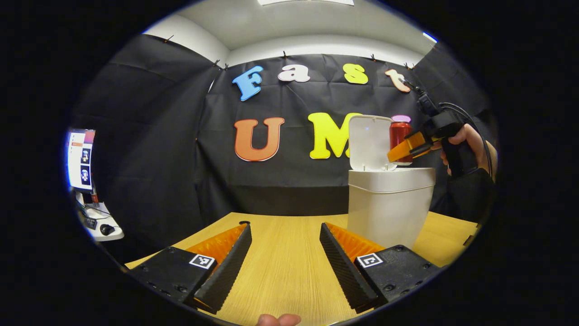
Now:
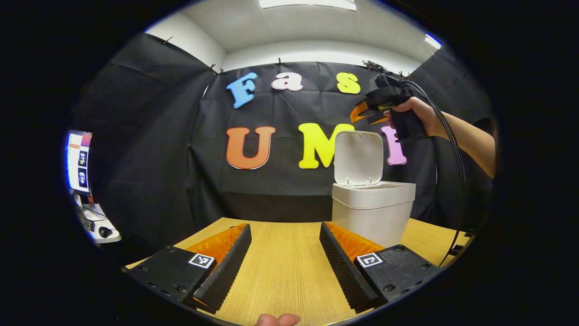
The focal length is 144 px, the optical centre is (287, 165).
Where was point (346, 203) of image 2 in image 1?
[367, 188]
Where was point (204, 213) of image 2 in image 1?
[212, 207]
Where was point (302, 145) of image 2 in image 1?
[312, 135]
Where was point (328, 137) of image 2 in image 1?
[339, 126]
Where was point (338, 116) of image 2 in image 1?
[347, 105]
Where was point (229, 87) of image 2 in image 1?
[235, 81]
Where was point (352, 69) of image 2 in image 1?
[358, 60]
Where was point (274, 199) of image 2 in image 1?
[286, 191]
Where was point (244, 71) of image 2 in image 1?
[249, 65]
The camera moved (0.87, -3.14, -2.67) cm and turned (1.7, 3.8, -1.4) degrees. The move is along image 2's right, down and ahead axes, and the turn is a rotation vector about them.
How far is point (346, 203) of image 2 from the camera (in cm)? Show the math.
Match in image 1: (367, 188)
Lens distortion: too large to triangulate
Depth by eye ≈ 28.4 cm
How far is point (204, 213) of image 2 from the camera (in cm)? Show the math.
Match in image 1: (212, 207)
Lens distortion: too large to triangulate
Depth by eye ≈ 74.2 cm
